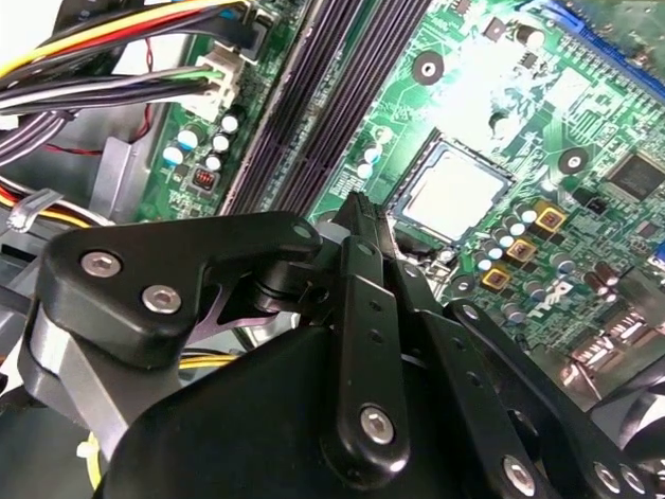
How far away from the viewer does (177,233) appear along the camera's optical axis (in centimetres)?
8.8

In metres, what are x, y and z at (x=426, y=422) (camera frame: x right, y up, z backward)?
(0.018, -0.032, -0.078)

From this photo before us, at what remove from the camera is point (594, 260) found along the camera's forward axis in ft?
0.667

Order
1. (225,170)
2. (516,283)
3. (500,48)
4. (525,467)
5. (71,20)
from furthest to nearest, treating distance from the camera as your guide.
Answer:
1. (516,283)
2. (225,170)
3. (500,48)
4. (71,20)
5. (525,467)

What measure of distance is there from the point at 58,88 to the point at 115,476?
10.0 centimetres

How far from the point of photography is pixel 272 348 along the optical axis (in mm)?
78

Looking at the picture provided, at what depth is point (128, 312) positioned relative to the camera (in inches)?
2.61

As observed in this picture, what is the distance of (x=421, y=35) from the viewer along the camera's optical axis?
5.94 inches

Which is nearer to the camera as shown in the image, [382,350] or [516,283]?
[382,350]

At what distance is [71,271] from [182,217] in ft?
0.416

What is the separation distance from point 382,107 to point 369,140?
1.4 cm

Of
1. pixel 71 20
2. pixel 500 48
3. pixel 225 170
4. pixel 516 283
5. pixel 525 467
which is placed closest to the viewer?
pixel 525 467

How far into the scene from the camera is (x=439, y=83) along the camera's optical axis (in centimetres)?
16.0

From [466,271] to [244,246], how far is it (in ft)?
0.462

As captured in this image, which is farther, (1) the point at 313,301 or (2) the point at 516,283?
(2) the point at 516,283

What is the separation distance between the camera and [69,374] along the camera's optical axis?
7.1 cm

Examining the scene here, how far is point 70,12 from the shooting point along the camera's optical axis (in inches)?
3.96

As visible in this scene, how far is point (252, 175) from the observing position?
0.568ft

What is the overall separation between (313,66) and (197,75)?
0.043m

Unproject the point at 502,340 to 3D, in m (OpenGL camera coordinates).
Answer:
(0.046, -0.025, -0.114)

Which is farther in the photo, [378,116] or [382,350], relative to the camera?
[378,116]

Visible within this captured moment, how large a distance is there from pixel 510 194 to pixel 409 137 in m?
0.054

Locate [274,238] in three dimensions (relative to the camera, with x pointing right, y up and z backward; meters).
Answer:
(-0.014, 0.003, -0.104)
